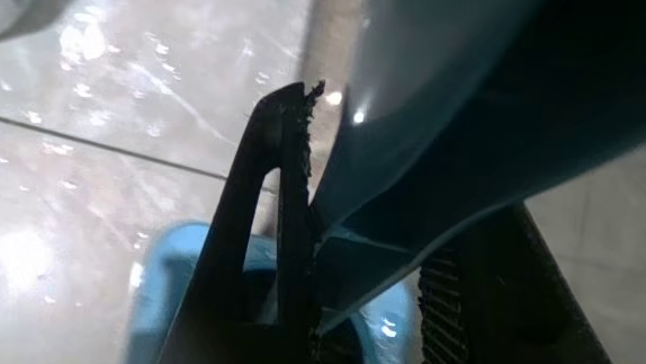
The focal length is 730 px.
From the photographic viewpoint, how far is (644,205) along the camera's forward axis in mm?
470

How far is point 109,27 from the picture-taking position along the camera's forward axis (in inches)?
16.07

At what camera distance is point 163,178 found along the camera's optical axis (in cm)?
41.1

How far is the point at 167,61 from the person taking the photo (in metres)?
0.414

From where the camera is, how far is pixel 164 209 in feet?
1.351

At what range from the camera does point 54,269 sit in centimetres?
39.8

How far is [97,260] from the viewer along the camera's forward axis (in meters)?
0.404

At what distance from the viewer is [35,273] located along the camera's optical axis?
39.5cm

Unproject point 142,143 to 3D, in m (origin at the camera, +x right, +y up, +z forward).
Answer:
(-0.104, 0.022, 0.410)

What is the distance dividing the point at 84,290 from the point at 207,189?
0.088m

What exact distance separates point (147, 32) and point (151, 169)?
0.079 metres

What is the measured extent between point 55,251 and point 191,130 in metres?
0.102

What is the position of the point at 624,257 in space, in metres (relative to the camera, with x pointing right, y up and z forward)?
(0.188, -0.047, 0.465)

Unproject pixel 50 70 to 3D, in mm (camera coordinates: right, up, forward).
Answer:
(-156, 63, 402)

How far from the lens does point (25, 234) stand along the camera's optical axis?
1.295 ft
